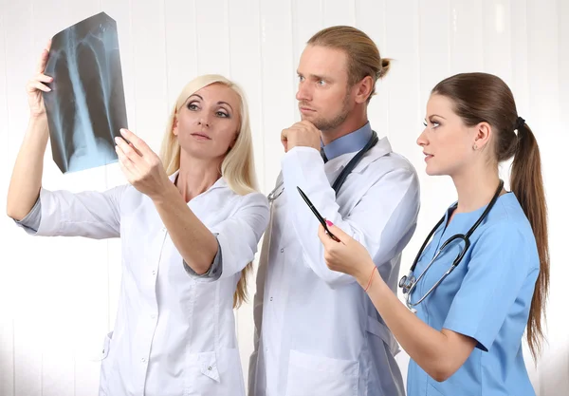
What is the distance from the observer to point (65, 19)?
3342mm

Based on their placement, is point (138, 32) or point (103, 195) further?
point (138, 32)

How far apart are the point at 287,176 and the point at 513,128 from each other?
52cm

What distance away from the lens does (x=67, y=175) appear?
327cm

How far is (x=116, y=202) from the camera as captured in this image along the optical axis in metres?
1.97

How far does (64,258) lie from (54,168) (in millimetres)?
443

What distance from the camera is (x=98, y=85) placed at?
1.57m

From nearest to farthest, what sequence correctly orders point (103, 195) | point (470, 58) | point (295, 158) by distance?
point (295, 158), point (103, 195), point (470, 58)

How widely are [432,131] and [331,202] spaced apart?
280mm

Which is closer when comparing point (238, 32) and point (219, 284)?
point (219, 284)

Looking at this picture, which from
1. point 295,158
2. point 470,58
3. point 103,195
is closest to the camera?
point 295,158

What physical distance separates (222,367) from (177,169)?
0.61 metres

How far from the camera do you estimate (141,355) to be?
172 cm

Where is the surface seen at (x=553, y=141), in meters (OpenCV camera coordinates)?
(1.21, -0.25, 3.07)

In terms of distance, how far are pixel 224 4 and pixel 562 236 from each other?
1.88 meters

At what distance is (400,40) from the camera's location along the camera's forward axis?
3.13 meters

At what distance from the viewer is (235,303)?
1999 millimetres

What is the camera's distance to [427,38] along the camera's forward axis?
10.3 ft

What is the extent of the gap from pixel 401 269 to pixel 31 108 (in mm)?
1892

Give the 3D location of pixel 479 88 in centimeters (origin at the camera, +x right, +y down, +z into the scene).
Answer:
(42, -24, 147)

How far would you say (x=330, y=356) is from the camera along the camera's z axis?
5.50 feet

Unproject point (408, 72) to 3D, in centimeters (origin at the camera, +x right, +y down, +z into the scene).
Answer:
(57, -58, 313)

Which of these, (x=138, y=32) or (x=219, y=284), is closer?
(x=219, y=284)
